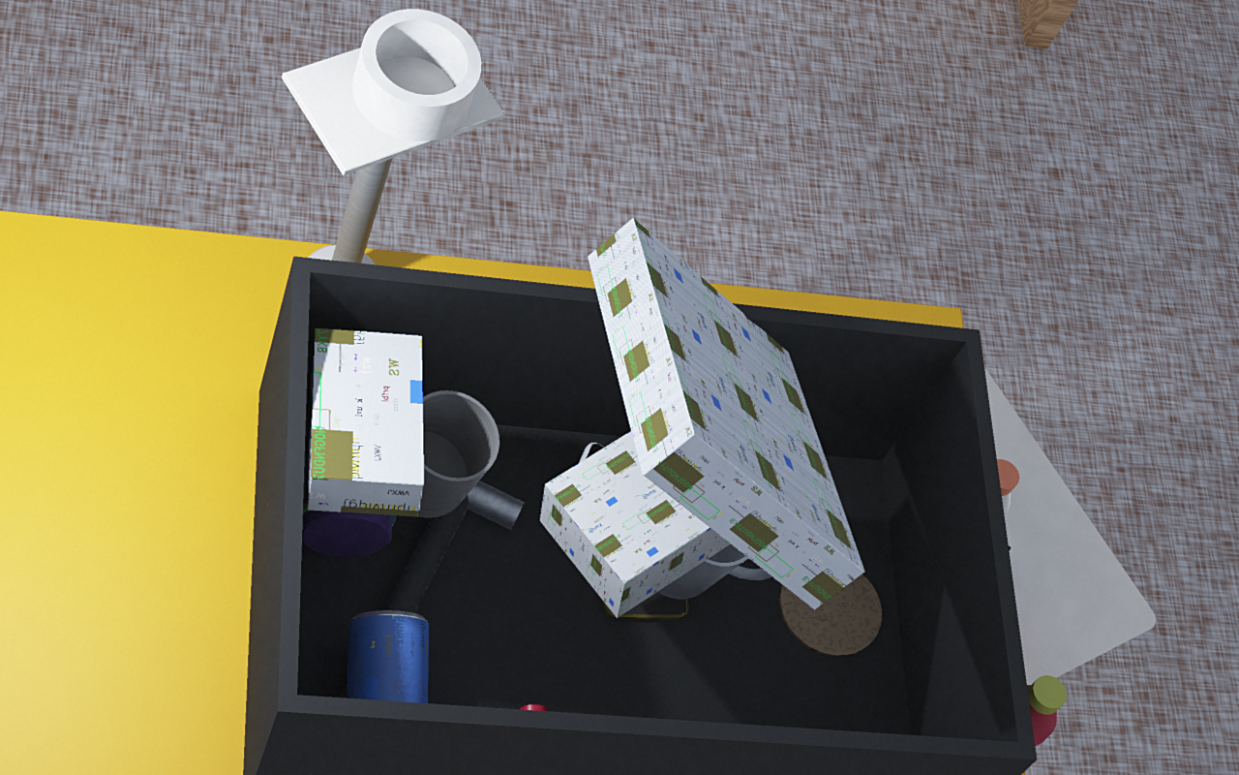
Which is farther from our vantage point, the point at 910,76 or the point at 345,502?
the point at 910,76

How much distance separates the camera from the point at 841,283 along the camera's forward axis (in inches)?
132.60

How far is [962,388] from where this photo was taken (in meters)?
2.119

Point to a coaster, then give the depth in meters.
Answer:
(834, 619), 2.195 meters

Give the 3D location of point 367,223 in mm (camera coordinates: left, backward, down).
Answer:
(222, -2152, -145)

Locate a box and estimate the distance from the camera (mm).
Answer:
[721,417], 1845 mm

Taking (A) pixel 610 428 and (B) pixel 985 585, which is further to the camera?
(A) pixel 610 428

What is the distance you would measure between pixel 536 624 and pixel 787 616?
9.10 inches

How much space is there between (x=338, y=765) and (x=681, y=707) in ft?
1.176

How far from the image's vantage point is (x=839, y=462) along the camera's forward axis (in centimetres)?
228.7

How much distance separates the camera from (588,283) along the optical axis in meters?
2.323

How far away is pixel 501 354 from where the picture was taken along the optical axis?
2108 mm

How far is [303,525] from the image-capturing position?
80.87 inches

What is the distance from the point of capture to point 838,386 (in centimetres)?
217.8

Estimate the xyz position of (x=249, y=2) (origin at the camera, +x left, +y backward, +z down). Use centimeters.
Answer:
(50.9, -335.5, -52.9)

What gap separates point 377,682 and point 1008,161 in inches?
72.76

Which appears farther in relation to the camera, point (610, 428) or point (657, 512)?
point (610, 428)

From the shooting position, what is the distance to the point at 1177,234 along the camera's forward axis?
356.9 centimetres

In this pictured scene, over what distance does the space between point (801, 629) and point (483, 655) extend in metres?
0.294
